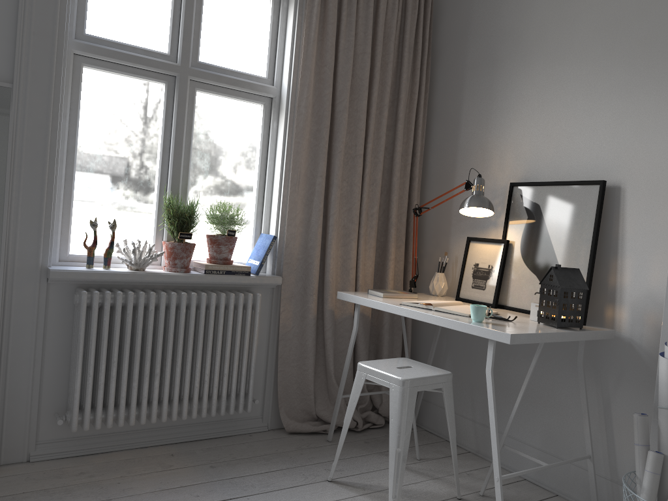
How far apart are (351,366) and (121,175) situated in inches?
60.3

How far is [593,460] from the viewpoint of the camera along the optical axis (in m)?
2.37

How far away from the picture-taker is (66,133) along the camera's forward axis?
8.24ft

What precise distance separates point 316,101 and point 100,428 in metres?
1.86

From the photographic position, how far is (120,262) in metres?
2.70

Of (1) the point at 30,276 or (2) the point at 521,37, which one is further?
(2) the point at 521,37

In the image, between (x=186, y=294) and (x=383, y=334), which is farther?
(x=383, y=334)

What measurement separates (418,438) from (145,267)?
1694 mm

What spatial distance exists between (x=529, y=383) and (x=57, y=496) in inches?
81.2

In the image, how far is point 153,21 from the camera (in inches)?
107

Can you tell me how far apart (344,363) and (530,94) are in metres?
1.67

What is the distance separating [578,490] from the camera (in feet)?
8.19

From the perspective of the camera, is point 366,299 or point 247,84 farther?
point 247,84

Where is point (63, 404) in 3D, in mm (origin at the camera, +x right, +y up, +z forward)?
(-1178, -681, 2519)

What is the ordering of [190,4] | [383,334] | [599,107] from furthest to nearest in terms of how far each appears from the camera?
1. [383,334]
2. [190,4]
3. [599,107]

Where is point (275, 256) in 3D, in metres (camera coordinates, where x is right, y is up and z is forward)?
(-0.31, -0.04, 3.03)

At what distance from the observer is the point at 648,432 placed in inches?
77.6

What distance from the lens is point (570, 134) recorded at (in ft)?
8.62

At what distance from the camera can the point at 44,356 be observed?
2.46 m

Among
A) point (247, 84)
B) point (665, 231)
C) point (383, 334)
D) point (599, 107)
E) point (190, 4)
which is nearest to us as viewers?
point (665, 231)

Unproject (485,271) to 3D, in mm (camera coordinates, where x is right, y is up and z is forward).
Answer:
(747, -115, 2863)

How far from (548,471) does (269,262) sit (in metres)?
1.67

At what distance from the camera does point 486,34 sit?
3.08 meters
